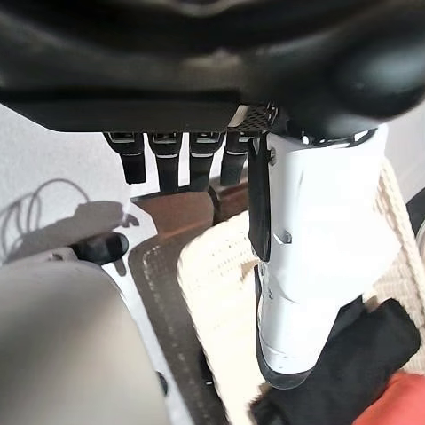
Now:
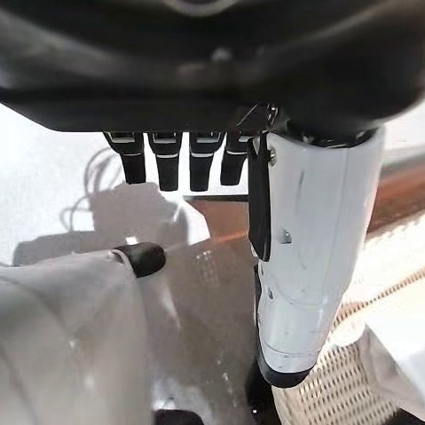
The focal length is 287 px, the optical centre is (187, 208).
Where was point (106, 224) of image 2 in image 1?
[57, 229]
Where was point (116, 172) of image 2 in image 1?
[64, 179]
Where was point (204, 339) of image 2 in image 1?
[159, 327]
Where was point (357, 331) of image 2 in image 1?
hidden
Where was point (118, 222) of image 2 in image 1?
[69, 226]
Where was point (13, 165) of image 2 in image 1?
out of view
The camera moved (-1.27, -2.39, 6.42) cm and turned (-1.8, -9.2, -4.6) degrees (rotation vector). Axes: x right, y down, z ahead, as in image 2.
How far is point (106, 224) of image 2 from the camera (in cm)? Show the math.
Match in image 1: (57, 229)
Lens distortion: small
With the camera's turn undone = (57, 229) rotated by (1.8, 9.2, 4.6) degrees = (108, 211)
Parallax in y = 211 - 224 = -13 px
Pixels from centre = 211 - 208 = 3 px
Depth = (focal length × move down - pixels from centre × move ahead) / parallax = (287 × (-2.39) - 3 × 6.42) / (-13) = (-685.93 - 19.26) / (-13) = -705.19 / (-13) = 54.2 cm
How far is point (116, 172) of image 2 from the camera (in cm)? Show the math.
Match in image 1: (64, 179)
Lens distortion: small
With the camera's turn undone = (64, 179) rotated by (1.8, 9.2, 4.6) degrees = (118, 164)
Parallax in y = 164 - 172 = -8 px, too small to triangulate
Depth ≈ 53.8 cm
